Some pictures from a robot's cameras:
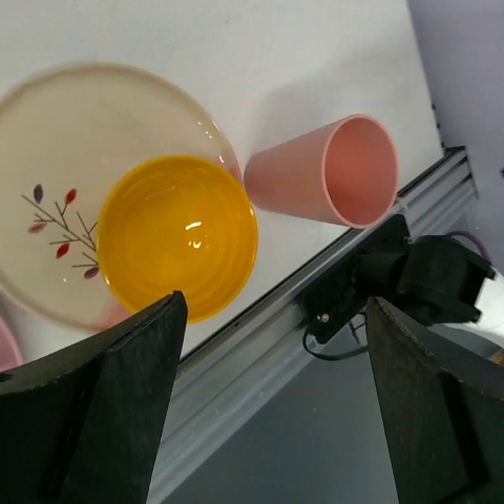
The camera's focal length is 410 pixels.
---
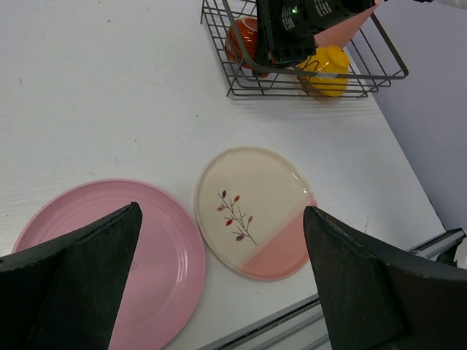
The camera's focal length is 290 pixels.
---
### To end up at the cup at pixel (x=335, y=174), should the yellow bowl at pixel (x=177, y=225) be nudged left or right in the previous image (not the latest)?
right

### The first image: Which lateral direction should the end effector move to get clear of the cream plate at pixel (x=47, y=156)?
right

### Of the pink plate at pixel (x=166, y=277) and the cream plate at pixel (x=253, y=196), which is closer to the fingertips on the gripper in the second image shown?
the pink plate

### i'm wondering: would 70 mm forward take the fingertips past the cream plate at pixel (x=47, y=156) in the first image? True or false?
false

